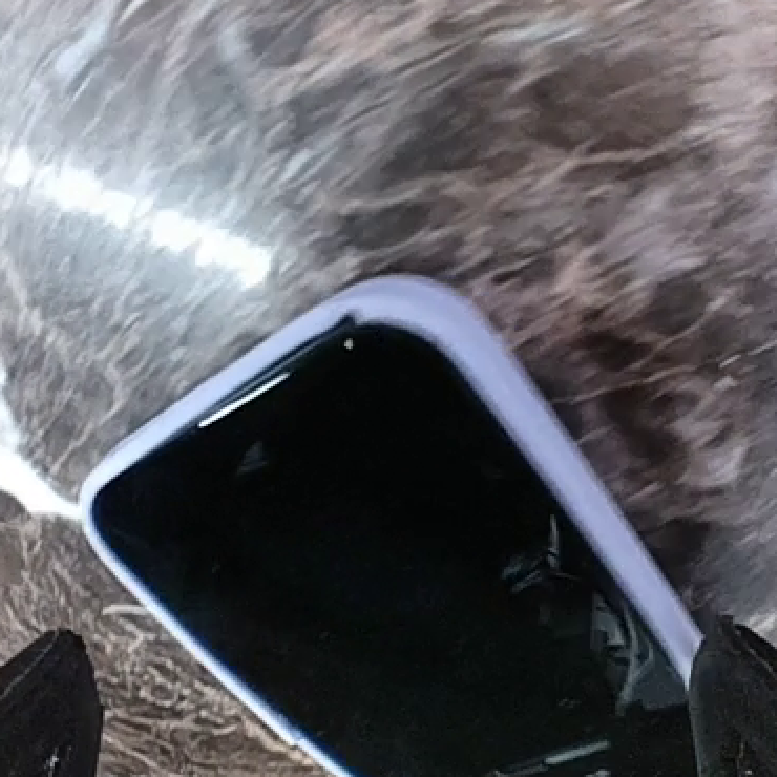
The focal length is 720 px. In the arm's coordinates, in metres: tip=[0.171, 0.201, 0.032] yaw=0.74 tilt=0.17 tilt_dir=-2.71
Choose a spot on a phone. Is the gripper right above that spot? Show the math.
Phone: at (372, 565)
Where the gripper would land: (410, 612)
Gap right in the image ≈ -0.006 m
Gap up in the image ≈ 0.010 m
Image right, in the arm's axes = (cos(yaw), sin(yaw)) = (cos(0.74), sin(0.74)) = (0.738, 0.674)
Image up, in the arm's axes = (-sin(yaw), cos(yaw)) = (-0.674, 0.738)
Move = gap right × image right + gap up × image up = -0.006 × (0.738, 0.674) + 0.010 × (-0.674, 0.738) = (-0.011, 0.003) m
New position = tip + move = (0.171, 0.201) + (-0.011, 0.003) = (0.160, 0.204) m
Distance to move = √((-0.011)² + 0.003²) = 0.011 m
Lined up (within 0.02 m)? 0.011 < 0.02, so yes
